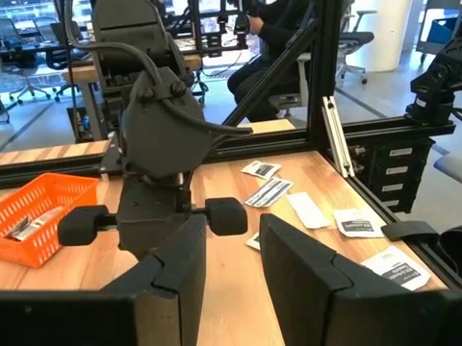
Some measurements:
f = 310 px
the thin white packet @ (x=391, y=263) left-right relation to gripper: right
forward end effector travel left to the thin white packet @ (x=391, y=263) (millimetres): 210
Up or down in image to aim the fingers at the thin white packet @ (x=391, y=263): down
